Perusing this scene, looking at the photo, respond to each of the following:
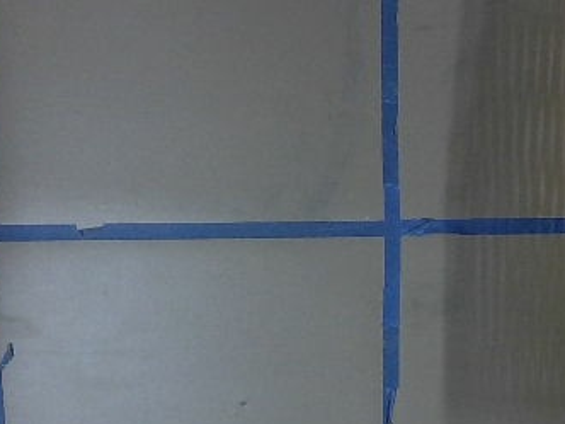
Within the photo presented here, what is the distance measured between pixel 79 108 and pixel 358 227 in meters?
0.178

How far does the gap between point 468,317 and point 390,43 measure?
0.566 feet

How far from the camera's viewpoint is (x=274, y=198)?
479 mm

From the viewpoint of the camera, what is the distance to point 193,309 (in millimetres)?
490

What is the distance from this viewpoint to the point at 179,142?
0.480 metres

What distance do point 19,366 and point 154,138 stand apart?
0.533 ft

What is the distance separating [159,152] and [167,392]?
14.7cm

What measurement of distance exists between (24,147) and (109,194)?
5.6 cm

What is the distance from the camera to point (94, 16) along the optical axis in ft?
1.566

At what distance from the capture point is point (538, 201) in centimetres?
46.6

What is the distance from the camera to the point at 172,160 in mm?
482

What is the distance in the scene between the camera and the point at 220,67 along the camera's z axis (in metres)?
0.474

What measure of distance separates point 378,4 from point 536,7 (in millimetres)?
94

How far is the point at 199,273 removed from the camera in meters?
0.487

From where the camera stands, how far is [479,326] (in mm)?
476

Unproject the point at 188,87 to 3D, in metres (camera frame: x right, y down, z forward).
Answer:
(-0.055, -0.073, 0.477)

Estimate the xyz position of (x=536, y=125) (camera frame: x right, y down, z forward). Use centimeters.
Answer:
(15.2, -5.2, 46.1)

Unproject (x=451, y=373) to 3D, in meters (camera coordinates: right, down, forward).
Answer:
(0.105, 0.101, 0.481)
